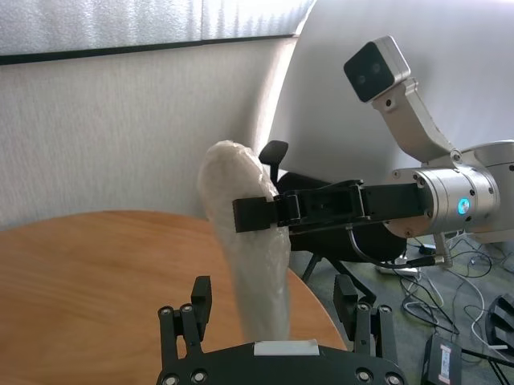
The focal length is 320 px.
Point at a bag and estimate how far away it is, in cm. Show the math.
Location: (234, 173)
Edges: (222, 250), (287, 229)
Span in pixels = √((287 - 222)² + (250 - 229)²) = 68 px
Real span ≈ 4.2 cm
Distance from the camera = focal length × real span / span in pixels = 320 × 4.2 / 68 = 19.8 cm
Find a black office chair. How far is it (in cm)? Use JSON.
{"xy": [276, 153], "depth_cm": 123.9}
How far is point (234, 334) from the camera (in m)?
0.381
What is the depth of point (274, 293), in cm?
19.4
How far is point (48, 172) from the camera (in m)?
0.539
